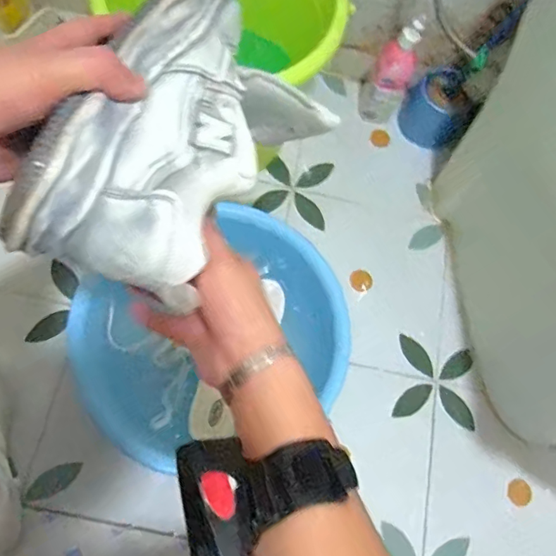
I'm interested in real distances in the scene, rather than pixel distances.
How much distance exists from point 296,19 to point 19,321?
66.6 centimetres

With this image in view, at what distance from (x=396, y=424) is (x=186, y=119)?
0.649m

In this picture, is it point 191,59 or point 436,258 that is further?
point 436,258

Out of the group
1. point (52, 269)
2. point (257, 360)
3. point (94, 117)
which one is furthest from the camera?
point (52, 269)

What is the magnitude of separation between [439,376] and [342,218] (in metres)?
0.331

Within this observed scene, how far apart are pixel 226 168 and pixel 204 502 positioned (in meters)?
0.203

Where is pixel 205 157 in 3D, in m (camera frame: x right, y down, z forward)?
(-0.046, -0.077, 0.318)

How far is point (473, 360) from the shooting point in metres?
0.885

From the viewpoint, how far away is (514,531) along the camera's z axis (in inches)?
30.75

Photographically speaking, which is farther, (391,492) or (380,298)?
(380,298)

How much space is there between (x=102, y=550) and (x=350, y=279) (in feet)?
1.877

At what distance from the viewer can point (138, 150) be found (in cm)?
29.5

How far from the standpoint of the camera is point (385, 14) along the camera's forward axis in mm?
895

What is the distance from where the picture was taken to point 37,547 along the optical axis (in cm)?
65.8

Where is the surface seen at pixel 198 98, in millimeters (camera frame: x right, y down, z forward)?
(-53, -120, 332)

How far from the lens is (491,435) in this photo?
834 mm

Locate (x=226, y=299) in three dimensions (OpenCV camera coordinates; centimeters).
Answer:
(-3.4, 1.4, 32.4)

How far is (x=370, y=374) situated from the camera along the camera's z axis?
830 mm

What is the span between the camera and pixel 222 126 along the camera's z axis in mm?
340

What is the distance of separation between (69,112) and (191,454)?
198 millimetres

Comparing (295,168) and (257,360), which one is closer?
(257,360)

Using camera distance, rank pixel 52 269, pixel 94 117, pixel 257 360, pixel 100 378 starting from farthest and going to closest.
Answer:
pixel 52 269 → pixel 100 378 → pixel 257 360 → pixel 94 117

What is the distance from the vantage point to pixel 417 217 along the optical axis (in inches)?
36.84
